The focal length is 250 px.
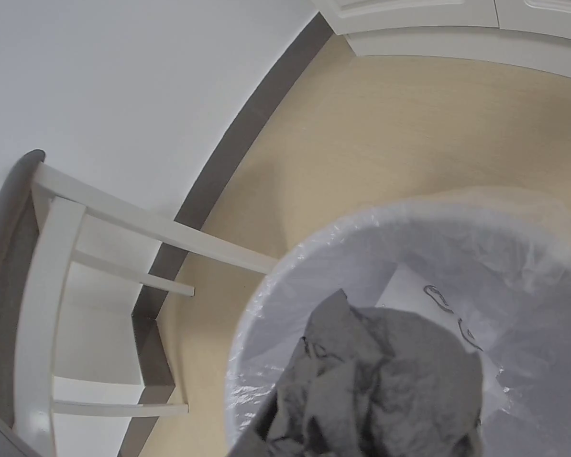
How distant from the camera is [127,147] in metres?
0.583

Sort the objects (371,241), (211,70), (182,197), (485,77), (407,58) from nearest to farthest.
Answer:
(371,241) → (485,77) → (407,58) → (211,70) → (182,197)

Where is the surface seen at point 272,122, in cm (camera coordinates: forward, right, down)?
(72.7, -4.5, -32.4)

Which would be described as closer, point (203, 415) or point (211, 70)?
point (203, 415)

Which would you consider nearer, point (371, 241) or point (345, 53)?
point (371, 241)

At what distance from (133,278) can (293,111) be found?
62.3 cm

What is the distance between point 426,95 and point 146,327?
1034 millimetres

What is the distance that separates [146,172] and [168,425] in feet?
2.456

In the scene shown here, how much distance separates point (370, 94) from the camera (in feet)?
1.608

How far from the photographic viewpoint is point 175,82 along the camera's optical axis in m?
0.569

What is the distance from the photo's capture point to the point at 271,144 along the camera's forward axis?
0.684 metres

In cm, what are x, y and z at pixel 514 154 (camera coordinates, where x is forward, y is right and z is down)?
(25.4, 32.7, -10.6)

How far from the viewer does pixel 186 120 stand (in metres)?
0.633

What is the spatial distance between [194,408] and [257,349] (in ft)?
1.944

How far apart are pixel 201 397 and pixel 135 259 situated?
1.468 ft

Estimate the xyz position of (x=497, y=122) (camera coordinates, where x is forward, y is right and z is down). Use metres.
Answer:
(0.281, 0.328, -0.168)

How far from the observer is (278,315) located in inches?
6.55

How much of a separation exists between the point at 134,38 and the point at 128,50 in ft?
0.104

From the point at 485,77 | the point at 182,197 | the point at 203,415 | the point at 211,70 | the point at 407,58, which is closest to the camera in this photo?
the point at 485,77

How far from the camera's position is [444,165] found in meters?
0.330

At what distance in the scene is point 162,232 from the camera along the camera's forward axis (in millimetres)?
316

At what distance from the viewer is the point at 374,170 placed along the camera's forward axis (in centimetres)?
42.1

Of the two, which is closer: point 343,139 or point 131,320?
point 343,139
